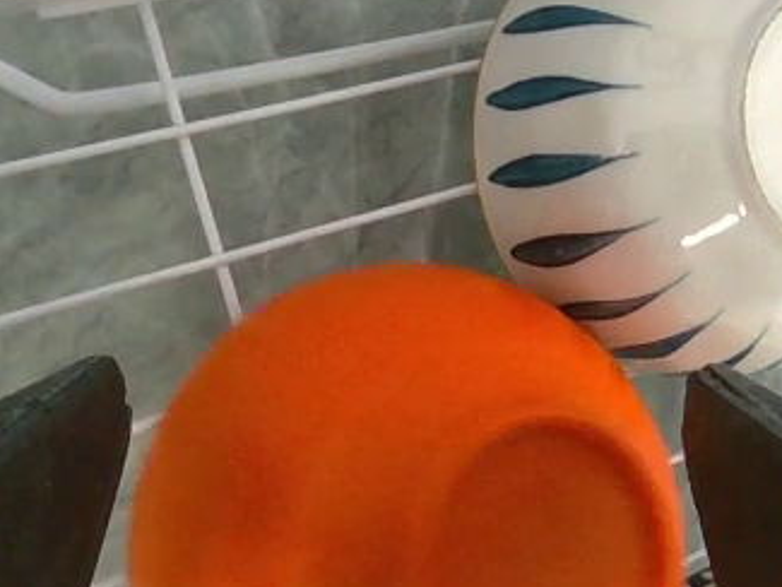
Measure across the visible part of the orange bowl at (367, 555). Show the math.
True size ≈ 8.2 cm
Opposite edges: (131, 555), (679, 555)
Size in the image = 679 - 131 = 548 px
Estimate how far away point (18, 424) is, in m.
0.110
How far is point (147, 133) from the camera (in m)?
0.227
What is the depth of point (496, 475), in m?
0.126
